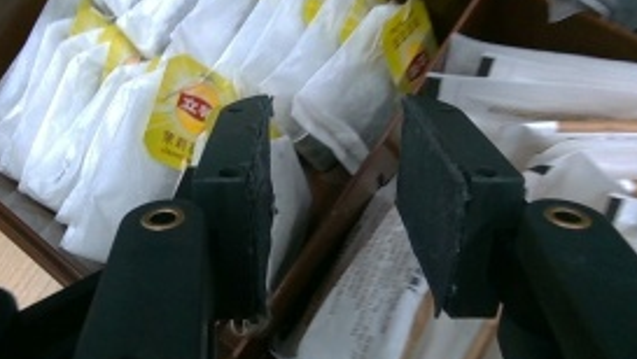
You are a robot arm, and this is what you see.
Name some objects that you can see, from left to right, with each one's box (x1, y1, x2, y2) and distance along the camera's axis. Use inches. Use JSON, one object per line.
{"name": "white paper packet", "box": [19, 63, 147, 212], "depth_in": 6.0}
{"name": "white paper packet", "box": [61, 68, 182, 261], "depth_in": 5.2}

